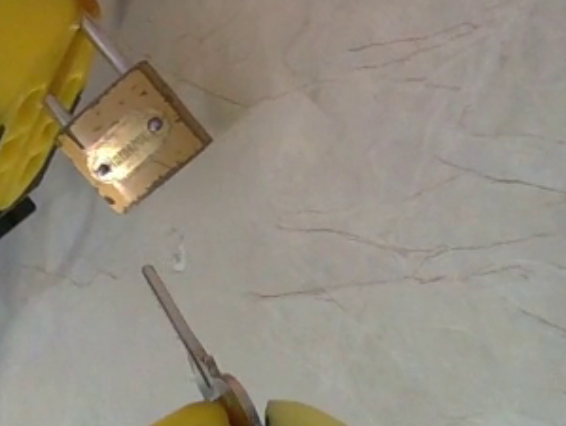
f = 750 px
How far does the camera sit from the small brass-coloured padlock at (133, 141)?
0.172 m
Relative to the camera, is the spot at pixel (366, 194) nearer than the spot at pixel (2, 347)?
yep
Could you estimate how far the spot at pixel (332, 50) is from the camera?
0.168 m
